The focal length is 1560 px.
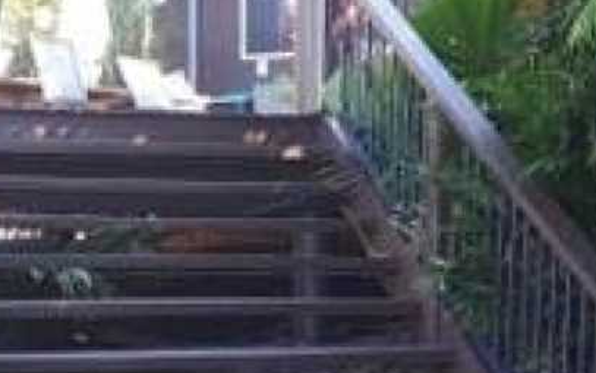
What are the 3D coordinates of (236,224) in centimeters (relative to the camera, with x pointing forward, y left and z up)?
(661, 26, -16)

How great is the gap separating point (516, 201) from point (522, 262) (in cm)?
33

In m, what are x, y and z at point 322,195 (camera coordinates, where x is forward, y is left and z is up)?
(7.00, -0.11, -0.04)

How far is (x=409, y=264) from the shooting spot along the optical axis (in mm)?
6267

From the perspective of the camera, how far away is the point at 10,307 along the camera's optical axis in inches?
222

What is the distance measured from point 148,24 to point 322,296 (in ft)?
36.4

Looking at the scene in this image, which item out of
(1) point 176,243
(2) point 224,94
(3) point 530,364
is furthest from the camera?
(2) point 224,94

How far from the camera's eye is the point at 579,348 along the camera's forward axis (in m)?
5.15

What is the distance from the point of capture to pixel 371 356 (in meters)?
5.73

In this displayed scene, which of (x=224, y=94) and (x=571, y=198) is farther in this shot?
(x=224, y=94)

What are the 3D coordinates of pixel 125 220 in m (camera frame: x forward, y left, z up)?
(6.50, 0.72, -0.14)

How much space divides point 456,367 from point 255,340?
947 millimetres

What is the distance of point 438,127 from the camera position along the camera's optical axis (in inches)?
235

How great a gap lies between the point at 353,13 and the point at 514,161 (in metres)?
2.08

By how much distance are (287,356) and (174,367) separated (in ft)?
1.41

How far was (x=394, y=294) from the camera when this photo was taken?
641 centimetres

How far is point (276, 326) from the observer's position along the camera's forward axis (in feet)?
21.2

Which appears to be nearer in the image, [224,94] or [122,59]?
[122,59]

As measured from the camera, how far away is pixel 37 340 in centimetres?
602

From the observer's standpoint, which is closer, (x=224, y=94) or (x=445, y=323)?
(x=445, y=323)

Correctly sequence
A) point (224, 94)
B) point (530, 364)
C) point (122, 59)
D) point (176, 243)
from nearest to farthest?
point (530, 364), point (176, 243), point (122, 59), point (224, 94)

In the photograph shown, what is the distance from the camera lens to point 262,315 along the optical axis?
20.1ft

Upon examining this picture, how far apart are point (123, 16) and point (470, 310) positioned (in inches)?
460
